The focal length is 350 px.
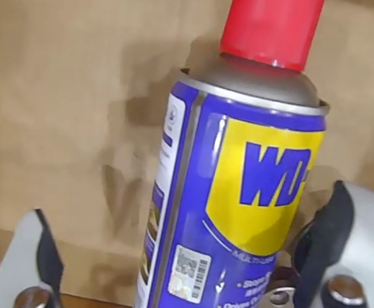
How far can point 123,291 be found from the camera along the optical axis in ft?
0.72

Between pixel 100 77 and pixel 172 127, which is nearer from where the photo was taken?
pixel 172 127

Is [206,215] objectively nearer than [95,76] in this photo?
Yes

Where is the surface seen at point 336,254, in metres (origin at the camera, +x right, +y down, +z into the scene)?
(0.036, 0.025, 0.081)

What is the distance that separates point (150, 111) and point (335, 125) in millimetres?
96

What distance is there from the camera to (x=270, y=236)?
132 millimetres

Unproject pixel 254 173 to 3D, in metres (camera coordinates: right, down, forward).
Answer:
(0.022, 0.007, 0.119)

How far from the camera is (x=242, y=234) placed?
12.7 cm

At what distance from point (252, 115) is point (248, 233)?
4.5cm

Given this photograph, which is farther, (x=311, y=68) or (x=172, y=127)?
(x=311, y=68)

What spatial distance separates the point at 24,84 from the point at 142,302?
0.405ft

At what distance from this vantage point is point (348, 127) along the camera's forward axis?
0.18m

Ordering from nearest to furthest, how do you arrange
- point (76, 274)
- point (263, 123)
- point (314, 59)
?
point (263, 123) < point (314, 59) < point (76, 274)

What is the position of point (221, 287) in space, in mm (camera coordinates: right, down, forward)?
(13, 55, 135)

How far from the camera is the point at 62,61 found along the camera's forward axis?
17.5 cm

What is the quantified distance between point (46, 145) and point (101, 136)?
0.102 feet

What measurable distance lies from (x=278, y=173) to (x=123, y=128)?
94 mm

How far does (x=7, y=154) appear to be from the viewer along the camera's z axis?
0.631ft

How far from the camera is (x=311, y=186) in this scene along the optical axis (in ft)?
0.62

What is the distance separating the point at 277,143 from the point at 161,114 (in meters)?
0.08

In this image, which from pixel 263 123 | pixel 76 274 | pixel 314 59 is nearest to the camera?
pixel 263 123

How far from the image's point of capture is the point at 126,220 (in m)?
0.20

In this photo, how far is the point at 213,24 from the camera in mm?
167
